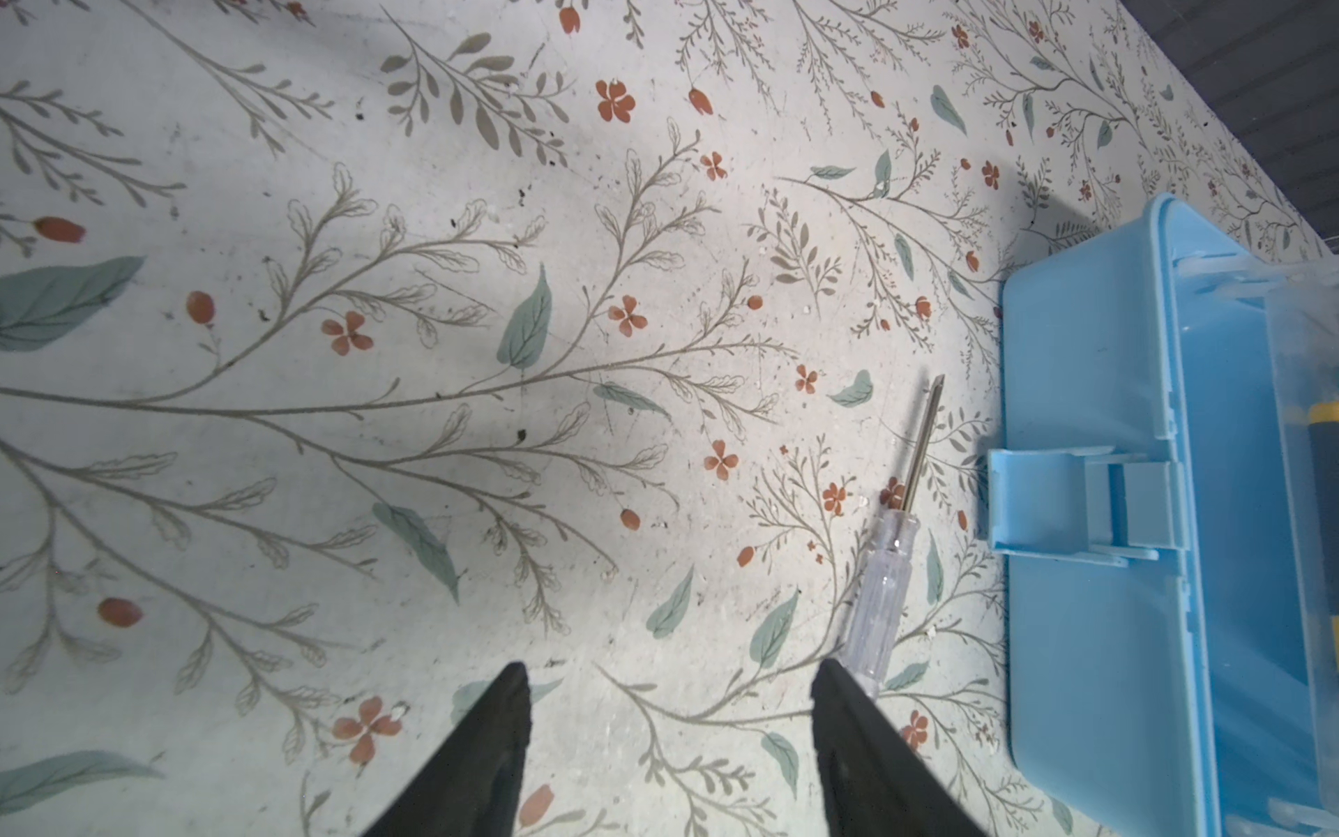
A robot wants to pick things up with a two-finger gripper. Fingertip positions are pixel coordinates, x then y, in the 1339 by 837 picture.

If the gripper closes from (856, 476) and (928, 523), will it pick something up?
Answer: Yes

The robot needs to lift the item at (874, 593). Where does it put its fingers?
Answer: [[829, 566], [906, 620]]

